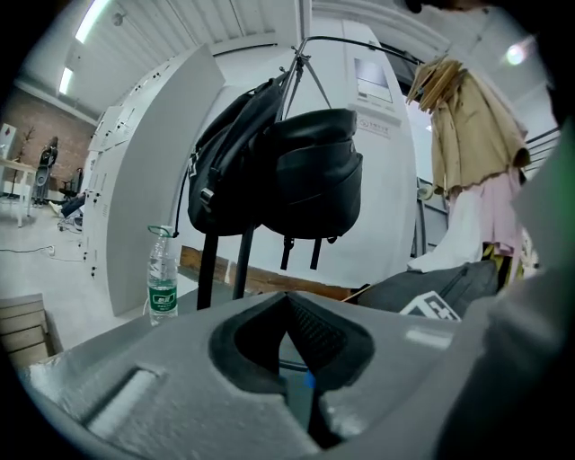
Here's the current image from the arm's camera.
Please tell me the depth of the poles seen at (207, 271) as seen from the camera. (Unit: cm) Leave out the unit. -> 22.0
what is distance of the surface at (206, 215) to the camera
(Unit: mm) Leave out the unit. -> 212
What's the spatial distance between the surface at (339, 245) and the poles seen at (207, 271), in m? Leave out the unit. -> 0.635
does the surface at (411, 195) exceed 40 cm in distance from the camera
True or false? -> True.
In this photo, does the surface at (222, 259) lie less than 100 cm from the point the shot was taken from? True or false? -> True.
